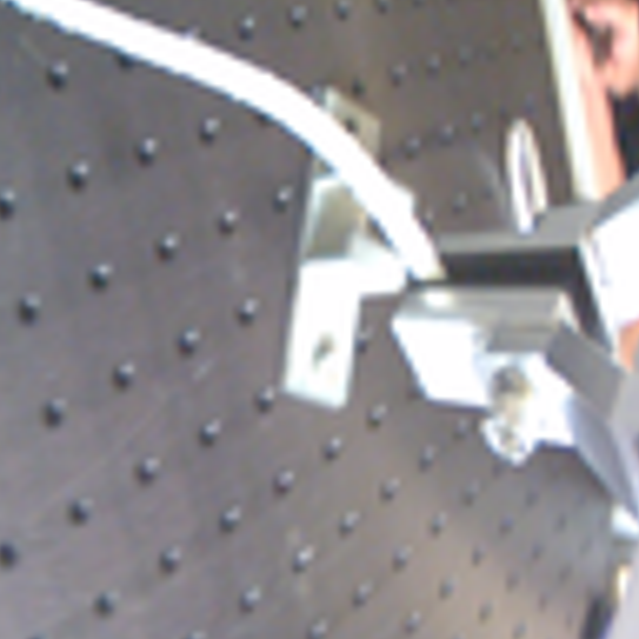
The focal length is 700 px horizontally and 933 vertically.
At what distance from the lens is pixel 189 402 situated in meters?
0.24

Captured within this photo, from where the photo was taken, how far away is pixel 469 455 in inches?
13.12

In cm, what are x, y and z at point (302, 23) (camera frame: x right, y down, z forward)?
(-0.6, -8.9, 27.1)

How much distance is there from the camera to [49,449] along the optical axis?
0.668ft

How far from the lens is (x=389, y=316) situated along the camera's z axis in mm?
298

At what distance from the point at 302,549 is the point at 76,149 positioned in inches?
5.54

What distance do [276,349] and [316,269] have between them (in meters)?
0.03

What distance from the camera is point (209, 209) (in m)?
0.24

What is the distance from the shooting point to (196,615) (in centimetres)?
23.6

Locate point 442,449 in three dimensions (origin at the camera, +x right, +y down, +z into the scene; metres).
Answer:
(0.057, 0.045, 0.320)

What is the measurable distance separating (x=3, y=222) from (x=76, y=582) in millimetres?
88

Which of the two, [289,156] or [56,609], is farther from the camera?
[289,156]

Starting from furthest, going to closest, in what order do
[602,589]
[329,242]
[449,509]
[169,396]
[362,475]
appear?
[602,589] > [449,509] > [362,475] > [329,242] > [169,396]

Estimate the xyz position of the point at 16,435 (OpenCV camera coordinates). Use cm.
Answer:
(-9.1, 2.7, 19.7)

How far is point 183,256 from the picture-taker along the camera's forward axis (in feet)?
0.77

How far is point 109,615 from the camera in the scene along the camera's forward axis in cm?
21.5

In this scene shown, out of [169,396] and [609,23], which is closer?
[169,396]

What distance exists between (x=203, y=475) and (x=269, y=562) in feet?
0.13

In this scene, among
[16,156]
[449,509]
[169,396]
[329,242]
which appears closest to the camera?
[16,156]

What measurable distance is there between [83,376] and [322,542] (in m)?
0.11

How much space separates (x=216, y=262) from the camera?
0.800 ft

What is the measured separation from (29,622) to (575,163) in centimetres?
35.7
